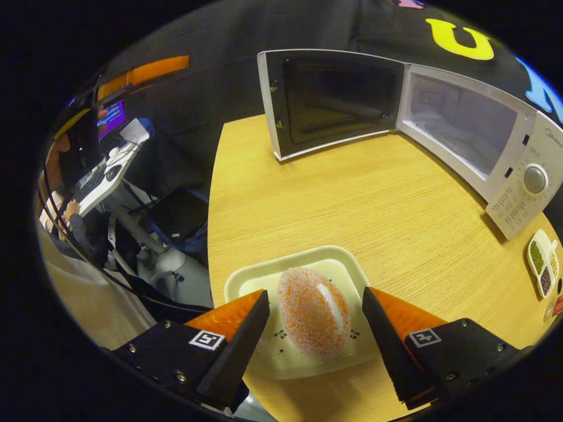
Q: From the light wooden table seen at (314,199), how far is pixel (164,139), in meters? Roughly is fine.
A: ~1.15 meters
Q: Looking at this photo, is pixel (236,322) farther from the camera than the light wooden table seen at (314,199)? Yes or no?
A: No
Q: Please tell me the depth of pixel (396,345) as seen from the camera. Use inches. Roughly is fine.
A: Approximately 2 inches.
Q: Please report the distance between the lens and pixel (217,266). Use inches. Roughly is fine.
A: It's 9 inches away.
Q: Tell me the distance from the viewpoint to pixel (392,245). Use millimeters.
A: Estimated at 193 millimeters.
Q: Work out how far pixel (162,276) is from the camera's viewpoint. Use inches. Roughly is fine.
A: Looks like 42 inches.
